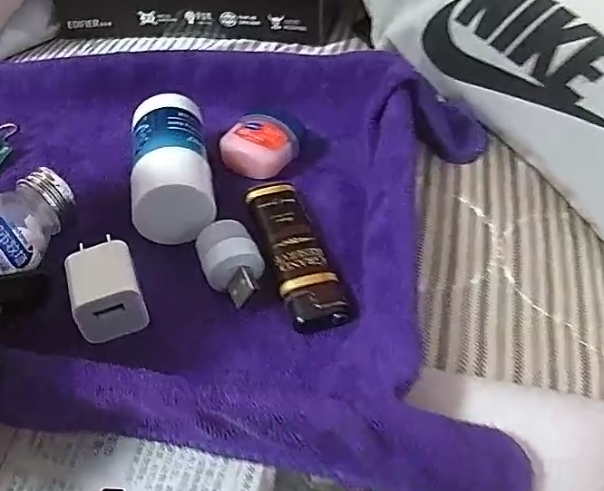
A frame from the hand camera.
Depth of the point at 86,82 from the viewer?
The depth is 0.314 m.

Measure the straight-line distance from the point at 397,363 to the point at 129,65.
The distance is about 0.240 m.

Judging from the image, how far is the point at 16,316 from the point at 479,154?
Somewhere around 0.249 m.

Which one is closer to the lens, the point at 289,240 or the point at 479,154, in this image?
The point at 289,240 is nearer the lens.

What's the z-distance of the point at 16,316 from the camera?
I'd estimate 0.220 m.

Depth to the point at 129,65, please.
It's 0.309 m away.

